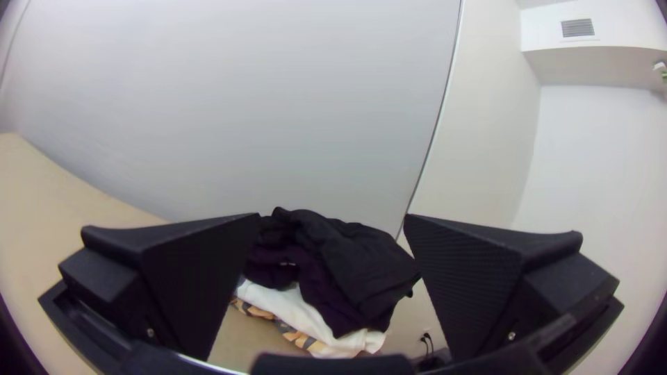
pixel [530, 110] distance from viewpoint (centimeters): 109.5
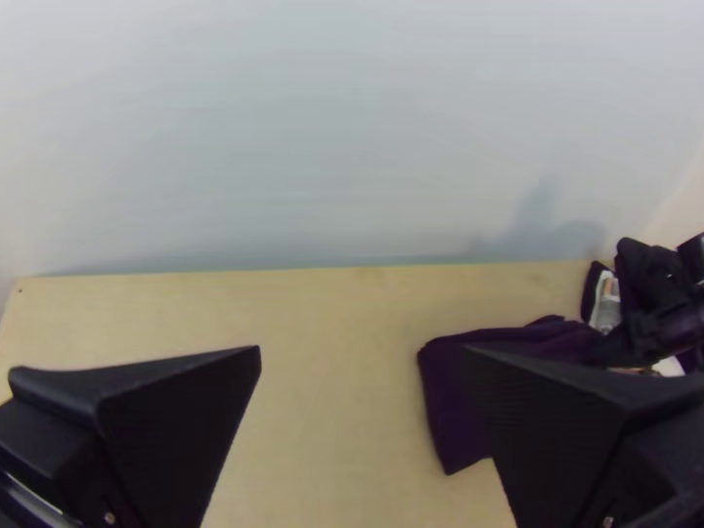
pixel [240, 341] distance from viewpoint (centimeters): 37.6
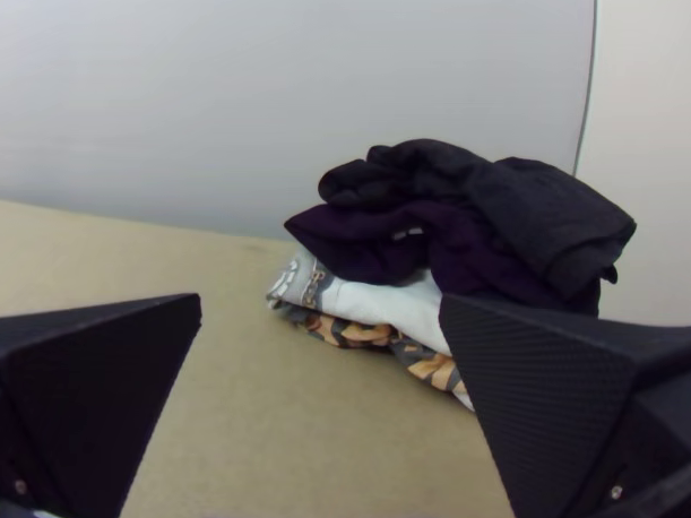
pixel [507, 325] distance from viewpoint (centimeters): 7.7
